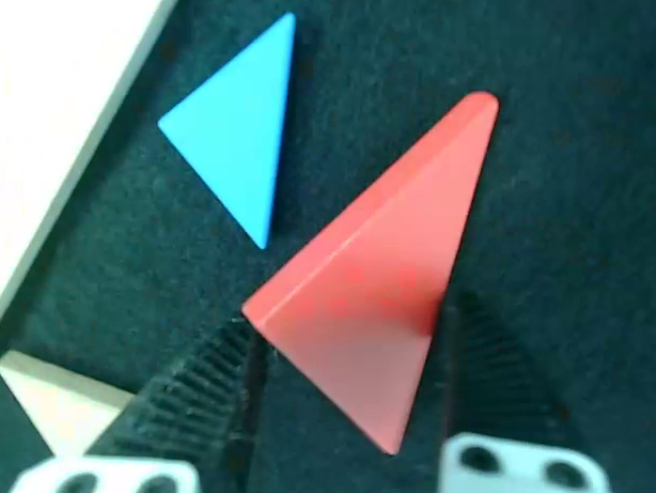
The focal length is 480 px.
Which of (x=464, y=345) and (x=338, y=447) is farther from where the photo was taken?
(x=338, y=447)

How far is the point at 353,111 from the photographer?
0.106m

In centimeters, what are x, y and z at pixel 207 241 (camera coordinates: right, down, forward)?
(-2.9, -0.1, 11.6)

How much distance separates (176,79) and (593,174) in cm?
9.6

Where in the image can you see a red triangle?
(384, 282)

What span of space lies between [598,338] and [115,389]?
0.128 meters

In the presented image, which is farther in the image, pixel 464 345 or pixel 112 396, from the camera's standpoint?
pixel 112 396

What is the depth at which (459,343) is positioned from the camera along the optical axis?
0.104 metres

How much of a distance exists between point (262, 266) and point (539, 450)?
0.070m

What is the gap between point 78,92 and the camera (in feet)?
0.320

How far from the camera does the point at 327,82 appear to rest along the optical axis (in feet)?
0.340

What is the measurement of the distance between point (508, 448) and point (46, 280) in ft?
0.352

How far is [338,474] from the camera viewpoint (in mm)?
144

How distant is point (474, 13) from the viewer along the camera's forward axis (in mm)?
100

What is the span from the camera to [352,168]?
11.0 cm

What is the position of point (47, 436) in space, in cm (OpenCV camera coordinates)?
(-7.2, 4.9, 12.5)

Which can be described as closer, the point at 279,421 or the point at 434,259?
the point at 434,259

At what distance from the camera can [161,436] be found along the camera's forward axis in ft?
0.274

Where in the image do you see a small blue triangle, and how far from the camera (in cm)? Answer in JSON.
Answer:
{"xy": [235, 137], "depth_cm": 9.9}
